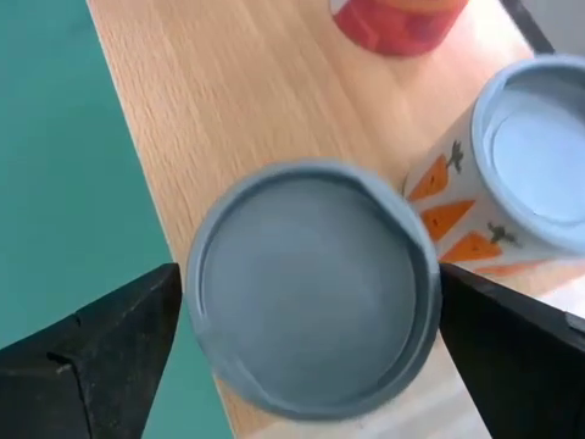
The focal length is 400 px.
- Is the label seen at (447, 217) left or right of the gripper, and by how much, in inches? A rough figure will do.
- 2 inches right.
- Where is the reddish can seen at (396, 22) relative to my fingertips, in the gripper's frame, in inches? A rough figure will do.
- It's 2 inches right, 3 inches up and 3 inches forward in the gripper's frame.
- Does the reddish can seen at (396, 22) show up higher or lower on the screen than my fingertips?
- In the picture, the reddish can seen at (396, 22) appears higher than the fingertips.
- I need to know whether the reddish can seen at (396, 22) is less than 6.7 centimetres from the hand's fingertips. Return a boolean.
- False
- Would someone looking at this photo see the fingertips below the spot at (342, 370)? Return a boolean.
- False.
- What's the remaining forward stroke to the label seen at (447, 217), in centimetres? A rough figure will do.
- I'd say 3 centimetres.
